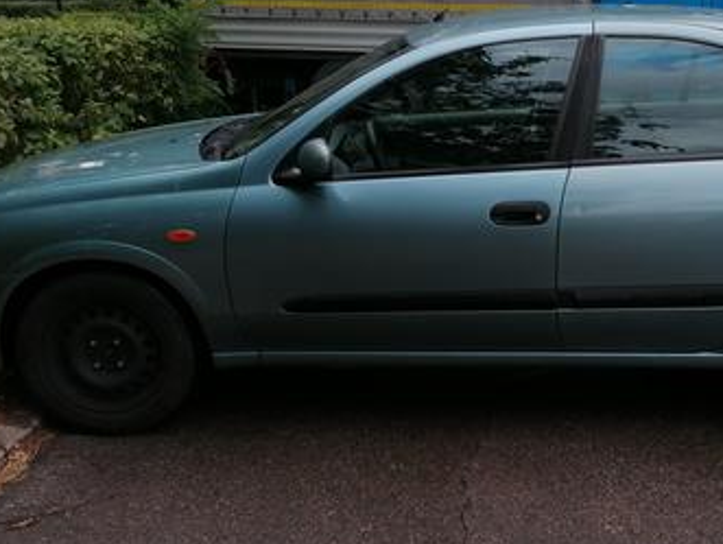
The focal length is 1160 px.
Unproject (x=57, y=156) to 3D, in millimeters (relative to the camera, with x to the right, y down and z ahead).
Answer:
(-1280, -490, 5083)

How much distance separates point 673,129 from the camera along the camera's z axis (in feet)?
13.7

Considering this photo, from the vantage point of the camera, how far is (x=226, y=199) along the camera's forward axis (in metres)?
4.30

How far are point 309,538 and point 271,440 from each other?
0.85m

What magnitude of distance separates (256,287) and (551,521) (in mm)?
1387

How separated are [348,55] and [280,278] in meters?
6.29

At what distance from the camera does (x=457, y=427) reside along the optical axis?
179 inches

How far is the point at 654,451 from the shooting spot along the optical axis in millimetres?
4238

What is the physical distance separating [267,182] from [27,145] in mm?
3139

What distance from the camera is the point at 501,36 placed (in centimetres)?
434

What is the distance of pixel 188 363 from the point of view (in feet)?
14.6

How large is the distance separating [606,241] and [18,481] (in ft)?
7.42

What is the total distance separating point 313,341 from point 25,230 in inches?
44.5

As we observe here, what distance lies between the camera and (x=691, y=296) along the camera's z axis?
414 cm

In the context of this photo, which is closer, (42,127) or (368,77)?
(368,77)

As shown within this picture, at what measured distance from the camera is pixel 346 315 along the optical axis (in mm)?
4319

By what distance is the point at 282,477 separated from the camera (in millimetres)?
4159

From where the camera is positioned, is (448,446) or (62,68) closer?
(448,446)

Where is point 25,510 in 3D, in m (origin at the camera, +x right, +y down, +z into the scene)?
(-1.13, 0.80, 4.01)

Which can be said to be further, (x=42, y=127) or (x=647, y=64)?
(x=42, y=127)

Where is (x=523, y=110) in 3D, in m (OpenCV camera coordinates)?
(0.60, -0.60, 4.25)
